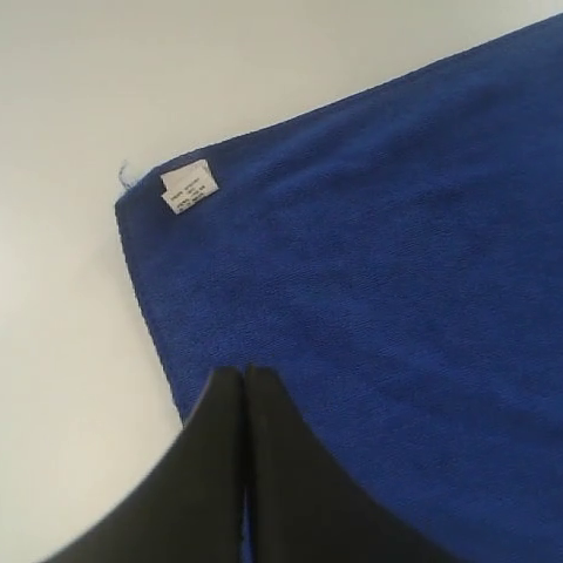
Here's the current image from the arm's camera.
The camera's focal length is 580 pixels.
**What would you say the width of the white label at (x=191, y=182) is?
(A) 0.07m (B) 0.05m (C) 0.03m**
C

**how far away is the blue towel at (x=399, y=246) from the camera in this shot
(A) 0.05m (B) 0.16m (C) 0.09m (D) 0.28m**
D

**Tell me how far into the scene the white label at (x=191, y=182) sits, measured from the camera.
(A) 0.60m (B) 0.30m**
B

